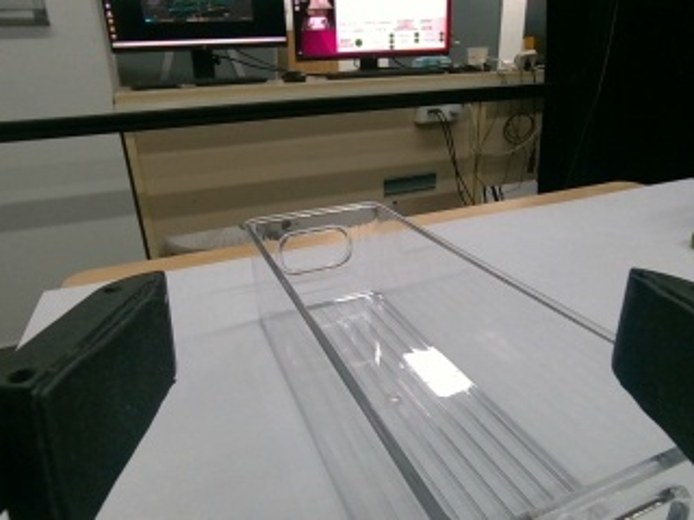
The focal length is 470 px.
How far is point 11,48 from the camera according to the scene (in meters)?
1.097

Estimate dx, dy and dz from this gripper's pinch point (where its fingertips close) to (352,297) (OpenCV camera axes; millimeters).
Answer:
(-4, 22, 245)

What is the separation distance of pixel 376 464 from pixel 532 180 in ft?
6.091

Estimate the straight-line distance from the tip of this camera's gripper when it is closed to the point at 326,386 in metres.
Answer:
0.082

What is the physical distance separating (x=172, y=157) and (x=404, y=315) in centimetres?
119.6

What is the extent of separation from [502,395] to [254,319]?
176 mm

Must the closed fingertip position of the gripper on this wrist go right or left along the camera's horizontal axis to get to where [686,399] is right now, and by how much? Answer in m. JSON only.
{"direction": "right", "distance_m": 0.046}

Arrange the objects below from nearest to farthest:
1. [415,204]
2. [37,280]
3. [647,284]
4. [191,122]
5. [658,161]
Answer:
[647,284] < [191,122] < [37,280] < [658,161] < [415,204]

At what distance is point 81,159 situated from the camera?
4.043 ft

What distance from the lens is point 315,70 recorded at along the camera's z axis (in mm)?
1816

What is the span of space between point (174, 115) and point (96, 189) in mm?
410

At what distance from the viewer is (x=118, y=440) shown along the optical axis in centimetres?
7.3

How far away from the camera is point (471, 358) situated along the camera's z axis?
261 mm

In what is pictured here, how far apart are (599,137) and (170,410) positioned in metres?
1.516

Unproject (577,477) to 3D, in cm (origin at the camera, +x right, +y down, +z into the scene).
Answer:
(10.0, 9.5, 20.4)

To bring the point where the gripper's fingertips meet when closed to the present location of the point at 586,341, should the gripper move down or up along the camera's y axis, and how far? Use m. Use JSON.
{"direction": "down", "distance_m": 0.024}

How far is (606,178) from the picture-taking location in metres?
1.477

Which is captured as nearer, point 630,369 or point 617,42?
point 630,369

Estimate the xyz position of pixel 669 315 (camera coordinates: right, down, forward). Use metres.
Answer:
(0.053, 0.009, 0.078)

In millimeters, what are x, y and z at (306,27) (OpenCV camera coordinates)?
(-147, -850, 1705)

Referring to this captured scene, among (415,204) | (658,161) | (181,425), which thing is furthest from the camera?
(415,204)

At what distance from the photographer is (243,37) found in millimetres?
1643

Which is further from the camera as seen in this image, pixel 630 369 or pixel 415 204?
pixel 415 204

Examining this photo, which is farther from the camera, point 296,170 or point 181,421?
point 296,170

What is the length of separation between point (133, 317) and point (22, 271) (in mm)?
1464

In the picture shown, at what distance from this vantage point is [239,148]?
4.594 feet

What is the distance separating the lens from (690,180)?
642mm
